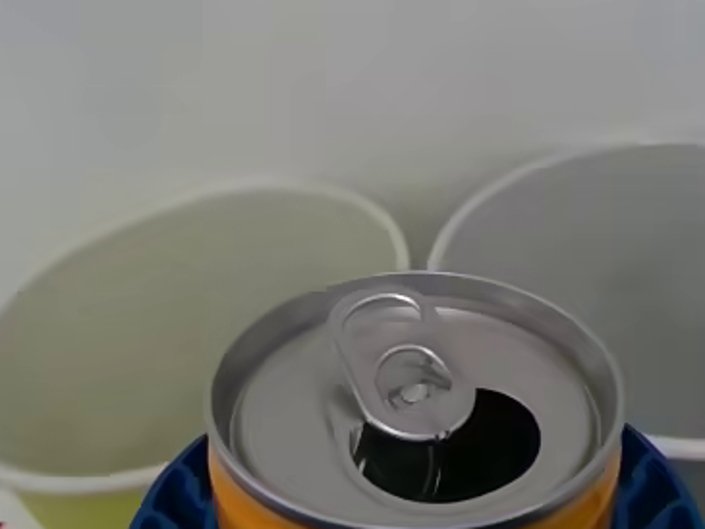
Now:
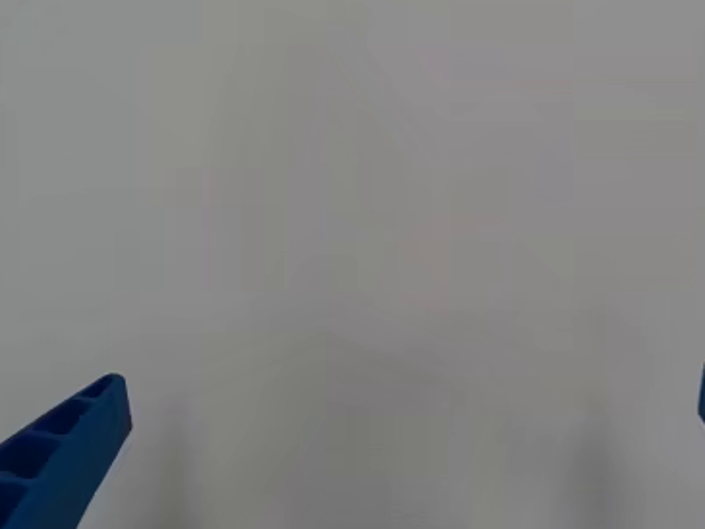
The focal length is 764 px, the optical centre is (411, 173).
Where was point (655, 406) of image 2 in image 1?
out of view
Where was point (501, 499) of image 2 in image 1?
out of view
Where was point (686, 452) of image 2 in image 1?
out of view
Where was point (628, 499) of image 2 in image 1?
out of view
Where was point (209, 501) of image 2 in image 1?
out of view
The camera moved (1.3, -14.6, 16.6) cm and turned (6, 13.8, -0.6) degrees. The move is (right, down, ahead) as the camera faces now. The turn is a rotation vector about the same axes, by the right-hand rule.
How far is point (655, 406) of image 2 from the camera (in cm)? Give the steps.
Same point in image 1: out of view, so can't triangulate
Estimated depth ≈ 22.8 cm
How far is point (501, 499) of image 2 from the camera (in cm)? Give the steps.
Same point in image 1: out of view, so can't triangulate
Estimated depth ≈ 22.5 cm
